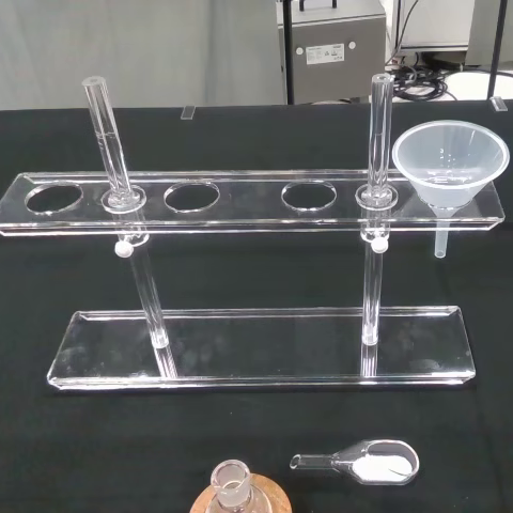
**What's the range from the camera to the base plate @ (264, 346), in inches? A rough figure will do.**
26 in or so.

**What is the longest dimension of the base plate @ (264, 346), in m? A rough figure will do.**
Maybe 0.41 m.

